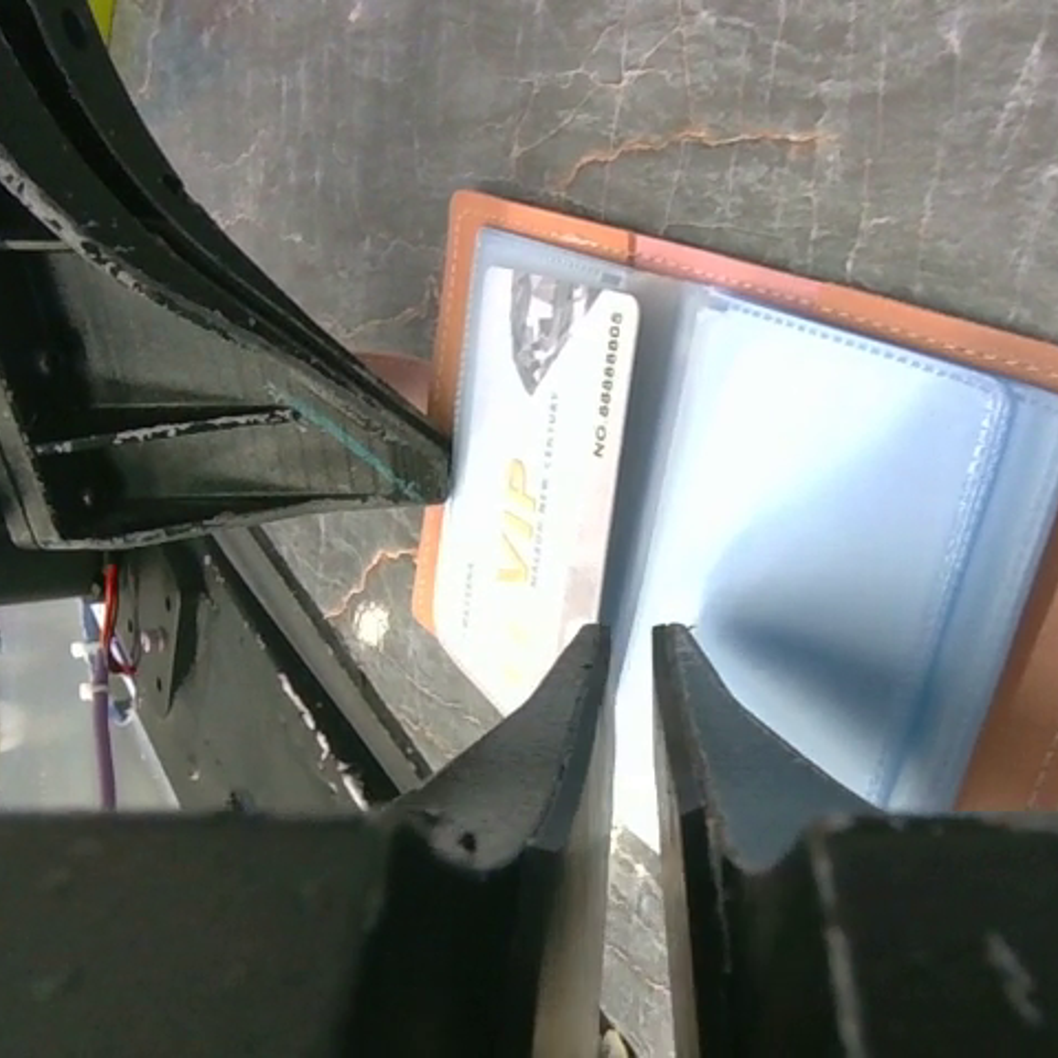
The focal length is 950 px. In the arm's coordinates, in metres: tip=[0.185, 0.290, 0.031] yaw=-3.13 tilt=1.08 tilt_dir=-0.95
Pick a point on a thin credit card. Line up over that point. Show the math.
Thin credit card: at (552, 340)
Where the gripper would land: (730, 624)
Offset right in the image: about -0.035 m
Offset up in the image: about 0.050 m
Image right, in the arm's axes = (cos(yaw), sin(yaw)) = (cos(-3.13), sin(-3.13)) = (-1.000, -0.012)
Image up, in the arm's axes = (-sin(yaw), cos(yaw)) = (0.012, -1.000)
Move = offset right * image right + offset up * image up = -0.035 * (-1.000, -0.012) + 0.050 * (0.012, -1.000) = (0.036, -0.050) m
Target = tip + move = (0.185, 0.290) + (0.036, -0.050) = (0.221, 0.240) m
Length of the move = sqrt(0.036^2 + (-0.050)^2) = 0.062 m
Lined up already (within 0.02 m)? 0.062 >= 0.02, so no
